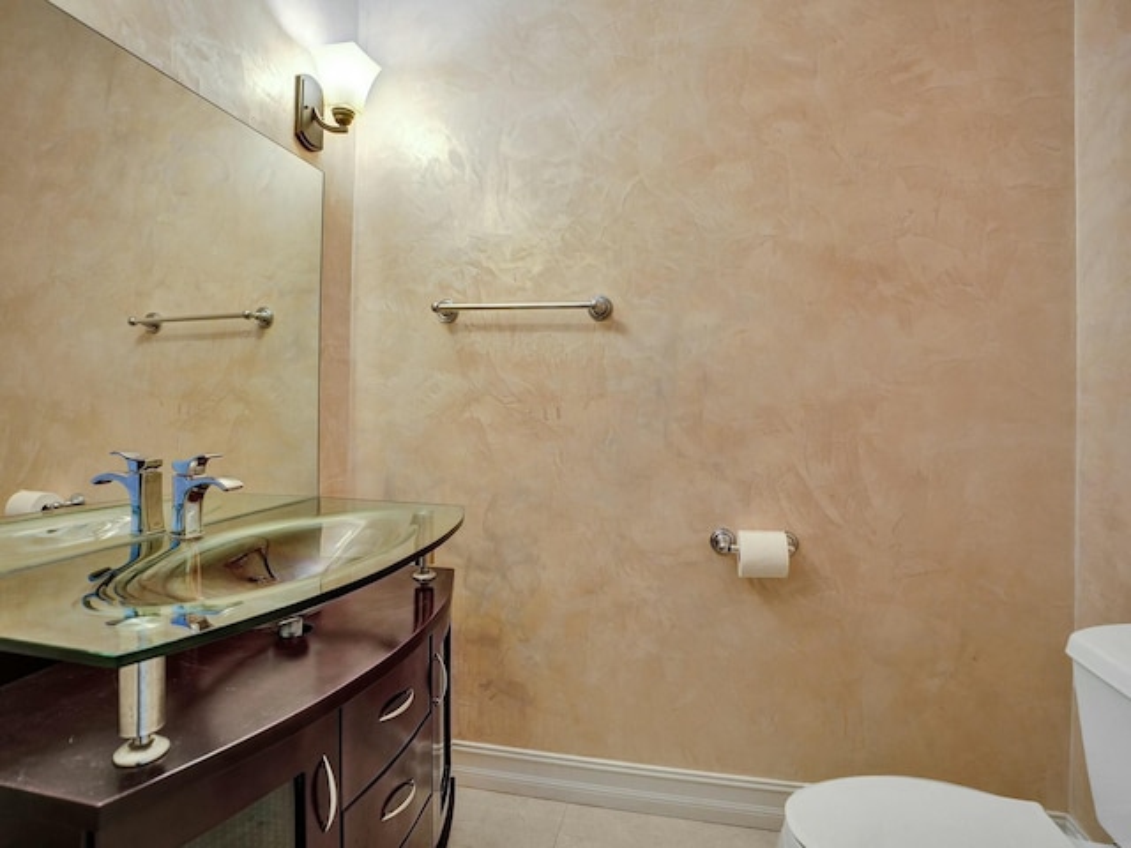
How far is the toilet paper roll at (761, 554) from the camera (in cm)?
135.5
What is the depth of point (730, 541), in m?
1.444
